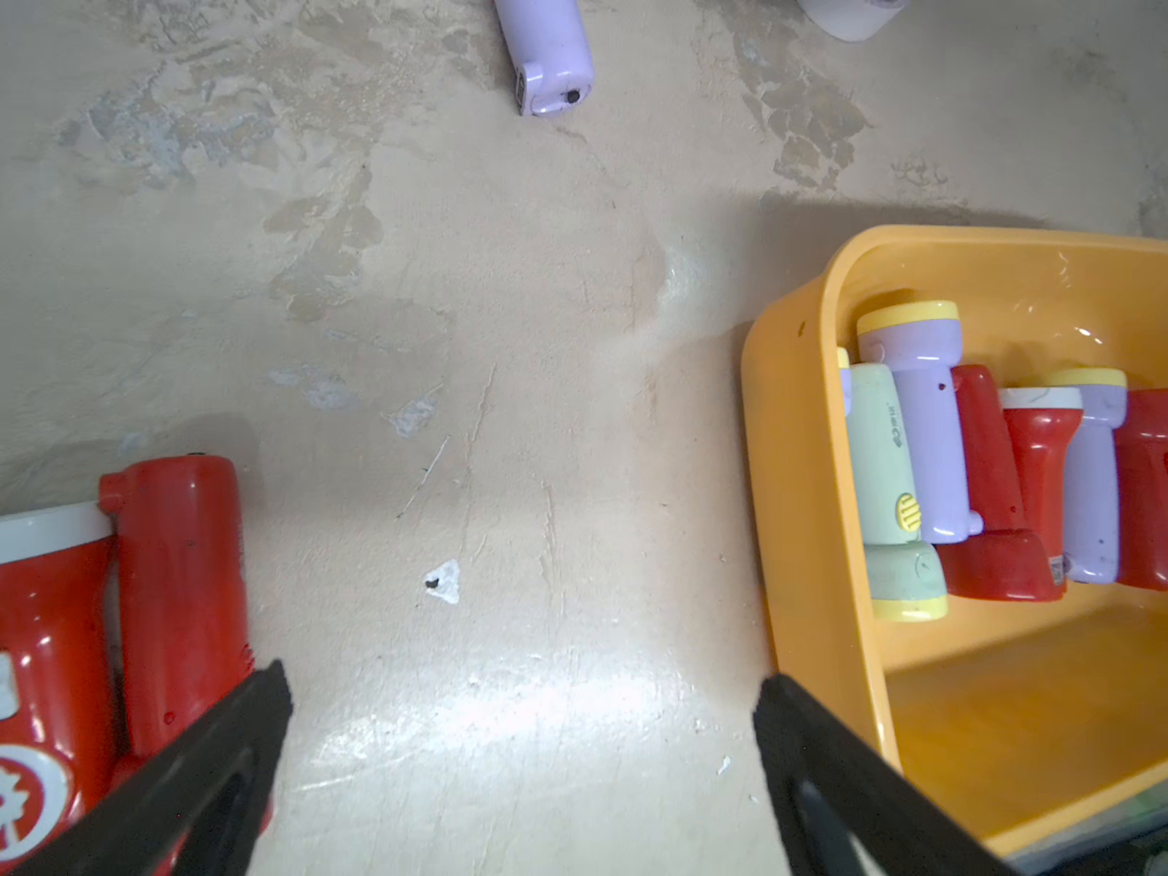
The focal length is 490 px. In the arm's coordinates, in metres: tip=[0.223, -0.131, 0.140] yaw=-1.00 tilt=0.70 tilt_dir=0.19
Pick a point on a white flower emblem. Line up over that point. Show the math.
White flower emblem: pixel (1, 801)
Spot straight below the gripper: (441, 599)
Offset right in the image ≈ -0.129 m
Offset up in the image ≈ -0.042 m
Image right, in the arm's axes = (cos(yaw), sin(yaw)) = (cos(-1.00), sin(-1.00)) = (0.540, -0.841)
Image up, in the arm's axes = (-sin(yaw), cos(yaw)) = (0.841, 0.540)
Move = offset right × image right + offset up × image up = -0.129 × (0.540, -0.841) + (-0.042) × (0.841, 0.540) = (-0.105, 0.086) m
New position = tip + move = (0.223, -0.131) + (-0.105, 0.086) = (0.118, -0.045) m
Length of the move = √((-0.105)² + 0.086²) = 0.136 m
Lined up already (within 0.02 m)? 0.136 ≥ 0.02, so no
